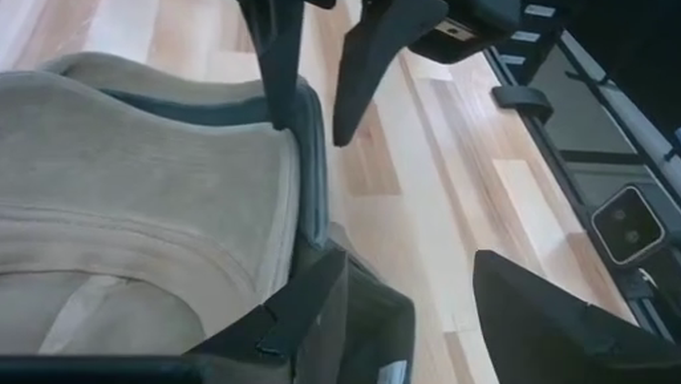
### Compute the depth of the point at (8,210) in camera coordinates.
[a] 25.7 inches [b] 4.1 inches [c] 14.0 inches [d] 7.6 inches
d

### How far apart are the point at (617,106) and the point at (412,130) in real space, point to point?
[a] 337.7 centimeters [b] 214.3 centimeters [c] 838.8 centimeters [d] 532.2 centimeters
b

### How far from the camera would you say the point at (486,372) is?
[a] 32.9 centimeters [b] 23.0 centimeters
b

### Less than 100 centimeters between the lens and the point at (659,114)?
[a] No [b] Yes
a

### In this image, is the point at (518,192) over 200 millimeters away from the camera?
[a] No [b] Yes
b

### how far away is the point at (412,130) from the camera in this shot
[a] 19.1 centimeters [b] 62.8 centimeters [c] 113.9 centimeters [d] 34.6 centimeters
d

